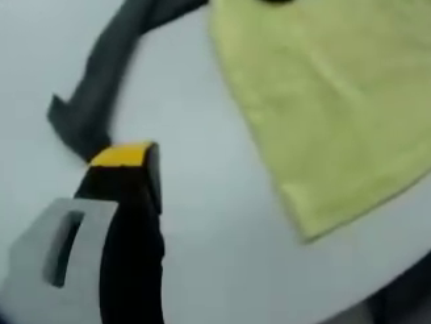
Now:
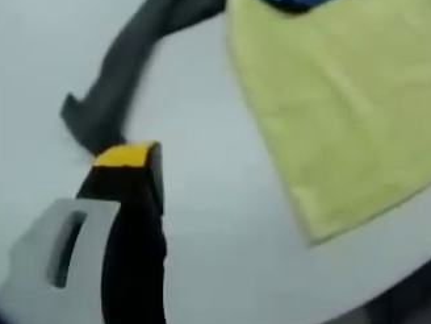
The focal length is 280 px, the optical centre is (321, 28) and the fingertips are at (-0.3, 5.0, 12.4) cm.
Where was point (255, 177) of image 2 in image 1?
[244, 173]
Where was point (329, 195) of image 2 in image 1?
[320, 190]
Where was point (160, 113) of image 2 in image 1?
[145, 112]
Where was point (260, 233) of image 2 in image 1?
[252, 232]
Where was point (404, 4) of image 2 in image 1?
out of view
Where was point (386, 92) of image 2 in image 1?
[375, 82]
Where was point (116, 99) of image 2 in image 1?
[101, 98]
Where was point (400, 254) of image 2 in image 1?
[396, 249]
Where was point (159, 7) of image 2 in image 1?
[142, 2]
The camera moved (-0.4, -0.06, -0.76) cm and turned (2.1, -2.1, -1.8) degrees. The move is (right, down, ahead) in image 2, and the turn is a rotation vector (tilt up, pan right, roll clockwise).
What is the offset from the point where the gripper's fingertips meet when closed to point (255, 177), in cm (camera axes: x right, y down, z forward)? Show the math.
Match in image 1: (244, 173)
Lens distortion: too large to triangulate
Depth ≈ 17.3 cm
Right of the camera ≈ -4.6 cm
Down from the camera ≈ 10.4 cm
Offset = (right, down, depth) - fingertips = (-4.6, 10.4, 17.3) - (-0.3, 5.0, 12.4) = (-4.3, 5.4, 4.9) cm
Would the fingertips close on that exact spot? no
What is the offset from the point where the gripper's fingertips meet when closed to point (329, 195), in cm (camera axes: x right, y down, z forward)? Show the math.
Match in image 1: (320, 190)
Lens distortion: too large to triangulate
Depth ≈ 16.9 cm
Right of the camera ≈ 0.6 cm
Down from the camera ≈ 11.6 cm
Offset = (right, down, depth) - fingertips = (0.6, 11.6, 16.9) - (-0.3, 5.0, 12.4) = (0.9, 6.6, 4.5) cm
Would the fingertips close on that exact spot? no
